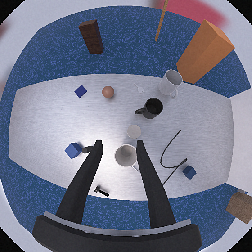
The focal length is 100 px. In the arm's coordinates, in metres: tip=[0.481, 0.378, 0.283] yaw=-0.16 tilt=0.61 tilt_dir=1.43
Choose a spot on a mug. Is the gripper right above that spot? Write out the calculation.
Mug: pixel (151, 107)
Where the gripper would land, going straight down: (124, 139)
Offset right in the image ≈ 0.116 m
Offset up in the image ≈ 0.134 m
Image right, in the arm's axes = (cos(yaw), sin(yaw)) = (cos(-0.16), sin(-0.16)) = (0.987, -0.159)
Image up, in the arm's axes = (-sin(yaw), cos(yaw)) = (0.159, 0.987)
Move = offset right · image right + offset up · image up = 0.116 · (0.987, -0.159) + 0.134 · (0.159, 0.987) = (0.136, 0.114) m
Goal = tip + move = (0.481, 0.378) + (0.136, 0.114) = (0.617, 0.492) m
Length of the move = √(0.136² + 0.114²) = 0.177 m
Lined up (within 0.02 m)? 0.177 ≥ 0.02, so no
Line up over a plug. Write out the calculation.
Plug: pixel (135, 169)
Where the gripper would land, going straight down: (124, 139)
Offset right in the image ≈ 0.045 m
Offset up in the image ≈ -0.120 m
Image right, in the arm's axes = (cos(yaw), sin(yaw)) = (cos(-0.16), sin(-0.16)) = (0.987, -0.159)
Image up, in the arm's axes = (-sin(yaw), cos(yaw)) = (0.159, 0.987)
Move = offset right · image right + offset up · image up = 0.045 · (0.987, -0.159) + (-0.120) · (0.159, 0.987) = (0.025, -0.126) m
Goal = tip + move = (0.481, 0.378) + (0.025, -0.126) = (0.506, 0.252) m
Length of the move = √(0.025² + (-0.126)²) = 0.128 m
Already lined up (within 0.02 m)? 0.128 ≥ 0.02, so no
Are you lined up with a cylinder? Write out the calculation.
Cylinder: pixel (134, 131)
Where the gripper would land, going straight down: (124, 139)
Offset right in the image ≈ 0.037 m
Offset up in the image ≈ 0.032 m
Image right, in the arm's axes = (cos(yaw), sin(yaw)) = (cos(-0.16), sin(-0.16)) = (0.987, -0.159)
Image up, in the arm's axes = (-sin(yaw), cos(yaw)) = (0.159, 0.987)
Move = offset right · image right + offset up · image up = 0.037 · (0.987, -0.159) + 0.032 · (0.159, 0.987) = (0.042, 0.026) m
Goal = tip + move = (0.481, 0.378) + (0.042, 0.026) = (0.523, 0.404) m
Length of the move = √(0.042² + 0.026²) = 0.049 m
Lined up (within 0.02 m)? 0.049 ≥ 0.02, so no
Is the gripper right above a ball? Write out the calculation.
Ball: pixel (108, 91)
Where the gripper would land, going straight down: (124, 139)
Offset right in the image ≈ -0.063 m
Offset up in the image ≈ 0.185 m
Image right, in the arm's axes = (cos(yaw), sin(yaw)) = (cos(-0.16), sin(-0.16)) = (0.987, -0.159)
Image up, in the arm's axes = (-sin(yaw), cos(yaw)) = (0.159, 0.987)
Move = offset right · image right + offset up · image up = -0.063 · (0.987, -0.159) + 0.185 · (0.159, 0.987) = (-0.033, 0.193) m
Goal = tip + move = (0.481, 0.378) + (-0.033, 0.193) = (0.448, 0.571) m
Length of the move = √((-0.033)² + 0.193²) = 0.196 m
Lined up (within 0.02 m)? 0.196 ≥ 0.02, so no
